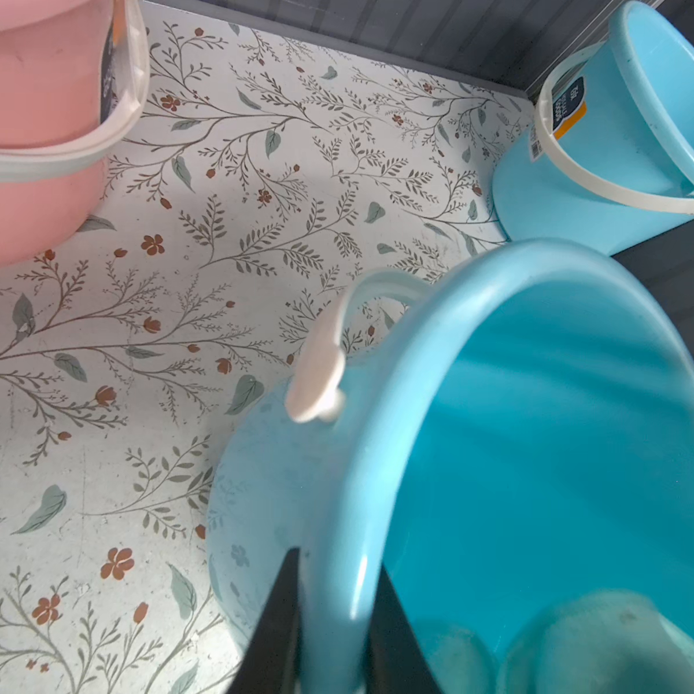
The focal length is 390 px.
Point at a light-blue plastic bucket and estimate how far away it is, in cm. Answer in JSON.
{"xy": [647, 119], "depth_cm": 31.3}
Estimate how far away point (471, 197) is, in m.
0.476
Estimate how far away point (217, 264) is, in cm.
30.7
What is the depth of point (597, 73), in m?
0.359
